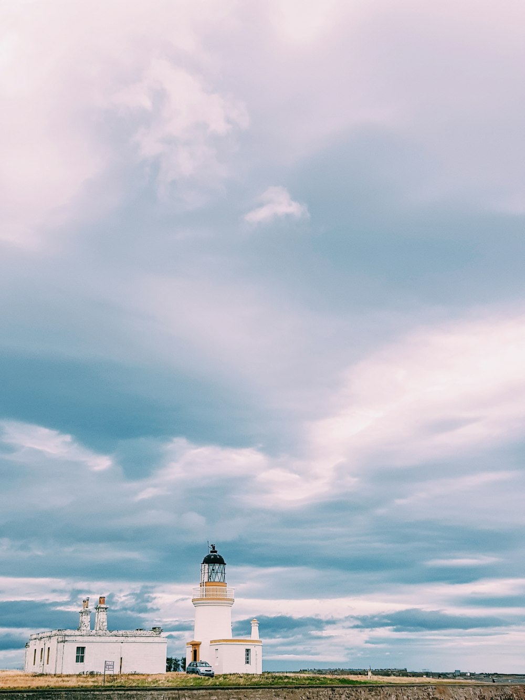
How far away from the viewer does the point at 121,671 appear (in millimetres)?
44906

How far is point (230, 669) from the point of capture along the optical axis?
47.1 m

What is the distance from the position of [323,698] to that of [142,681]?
10177 mm

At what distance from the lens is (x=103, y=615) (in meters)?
47.7

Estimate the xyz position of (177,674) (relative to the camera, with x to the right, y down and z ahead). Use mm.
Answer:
(-5464, 20747, 45688)

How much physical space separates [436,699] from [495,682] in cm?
1376

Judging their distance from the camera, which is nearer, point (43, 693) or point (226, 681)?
point (43, 693)

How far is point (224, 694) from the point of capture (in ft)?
113

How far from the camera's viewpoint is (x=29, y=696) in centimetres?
3039

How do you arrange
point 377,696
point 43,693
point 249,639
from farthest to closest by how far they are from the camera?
point 249,639 > point 377,696 > point 43,693

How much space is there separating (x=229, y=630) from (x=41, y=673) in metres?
12.9

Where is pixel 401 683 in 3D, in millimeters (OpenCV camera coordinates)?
(8817, 21089, 45125)

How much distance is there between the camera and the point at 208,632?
5047 centimetres

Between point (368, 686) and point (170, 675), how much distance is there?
1251cm

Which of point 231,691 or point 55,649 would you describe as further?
point 55,649

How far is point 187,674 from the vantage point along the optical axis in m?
44.6

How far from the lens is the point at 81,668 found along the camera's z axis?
44094 millimetres

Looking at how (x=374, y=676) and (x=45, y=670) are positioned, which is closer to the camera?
(x=45, y=670)

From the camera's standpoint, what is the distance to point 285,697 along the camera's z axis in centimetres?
3634

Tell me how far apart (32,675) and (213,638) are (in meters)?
12.2

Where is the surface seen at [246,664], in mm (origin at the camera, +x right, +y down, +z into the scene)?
(-1069, 20995, 47625)

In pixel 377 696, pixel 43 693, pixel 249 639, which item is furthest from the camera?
pixel 249 639

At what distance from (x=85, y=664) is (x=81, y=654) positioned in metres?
0.68
